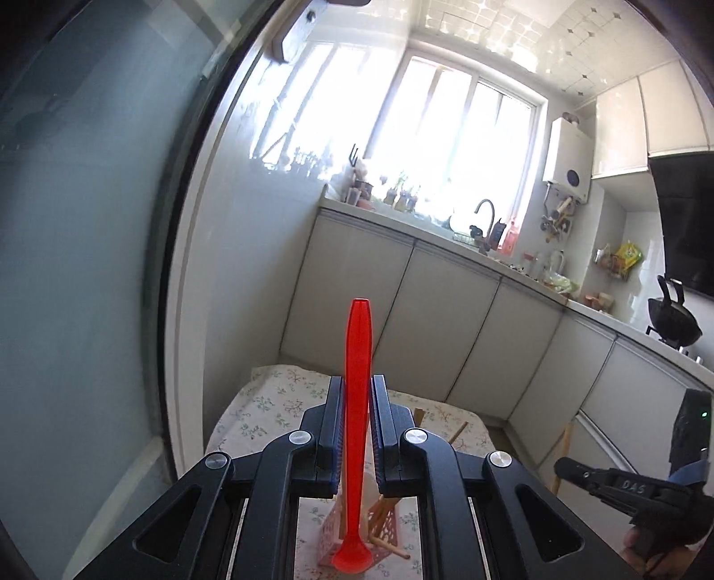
Input: what depth is the point at [406, 215] at
Output: 1.57 m
Input: Which one is farther, camera-wise: the point at [554, 142] or the point at [390, 235]?
Output: the point at [554, 142]
Input: the depth at the point at [454, 329]?
Output: 1.12 m
Input: Estimate how far from the lens the point at [476, 357] is.
Output: 1.15 m
Input: What distance is the point at [407, 111] from the camera at?
Output: 1.48 m
Input: quick q: the point at [467, 177] under 3 m from the cam? Answer yes or no.
Output: yes
